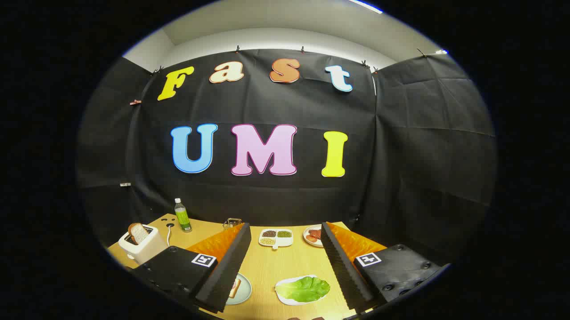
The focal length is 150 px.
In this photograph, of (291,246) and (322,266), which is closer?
(322,266)

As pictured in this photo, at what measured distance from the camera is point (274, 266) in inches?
16.25

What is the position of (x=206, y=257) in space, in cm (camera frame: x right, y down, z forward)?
(-5.1, 6.5, 6.2)

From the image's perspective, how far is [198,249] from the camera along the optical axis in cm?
7.5

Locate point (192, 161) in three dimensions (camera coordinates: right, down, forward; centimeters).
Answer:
(-58.0, -3.3, 73.4)

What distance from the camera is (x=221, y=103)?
0.730 metres

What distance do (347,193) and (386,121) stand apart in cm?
64.6

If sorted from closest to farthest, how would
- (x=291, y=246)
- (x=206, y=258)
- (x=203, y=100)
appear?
1. (x=206, y=258)
2. (x=291, y=246)
3. (x=203, y=100)

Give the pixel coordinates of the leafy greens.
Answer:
(303,287)

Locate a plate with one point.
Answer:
(243, 288)

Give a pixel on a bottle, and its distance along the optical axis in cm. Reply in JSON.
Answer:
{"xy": [182, 216], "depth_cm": 54.8}

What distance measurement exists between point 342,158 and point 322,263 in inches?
26.98

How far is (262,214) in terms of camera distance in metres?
0.815

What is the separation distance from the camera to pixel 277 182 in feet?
2.679

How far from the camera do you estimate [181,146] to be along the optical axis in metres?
0.715

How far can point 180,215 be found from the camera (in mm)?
537

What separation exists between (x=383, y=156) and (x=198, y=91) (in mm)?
1334

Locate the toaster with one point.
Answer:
(142,244)

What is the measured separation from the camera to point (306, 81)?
0.788 metres

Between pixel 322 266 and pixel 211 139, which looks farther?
pixel 211 139

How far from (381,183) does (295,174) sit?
0.587 m
